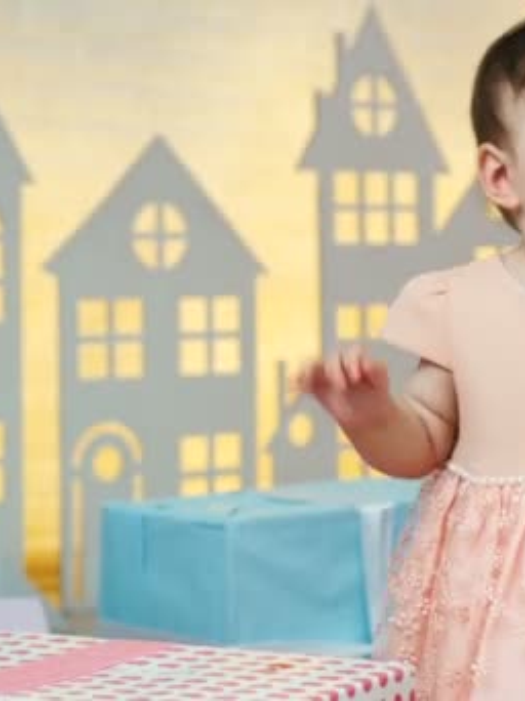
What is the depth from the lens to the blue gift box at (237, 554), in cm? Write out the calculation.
Edge pixels: (100, 560), (391, 560)
Actual span across the view ≈ 31.3 cm
Span in pixels = 391 − 100 = 291 px
Focal length ≈ 2000 px
Depth = focal length × actual span ÷ span in pixels = 2000 × 31.3 ÷ 291 = 215.1 cm
